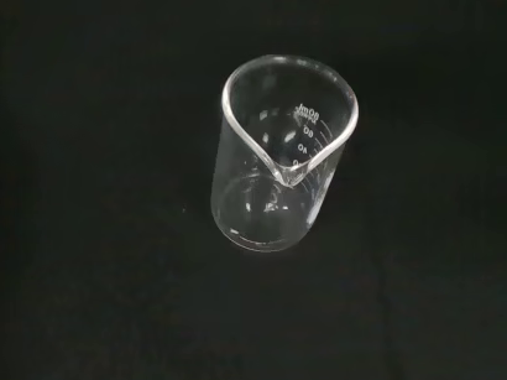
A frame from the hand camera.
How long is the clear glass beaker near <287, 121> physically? 8.6 cm.
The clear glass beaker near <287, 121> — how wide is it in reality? 4.8 cm.
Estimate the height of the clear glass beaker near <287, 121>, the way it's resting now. 7.7 cm.
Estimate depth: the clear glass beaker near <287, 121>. 33.1 cm.
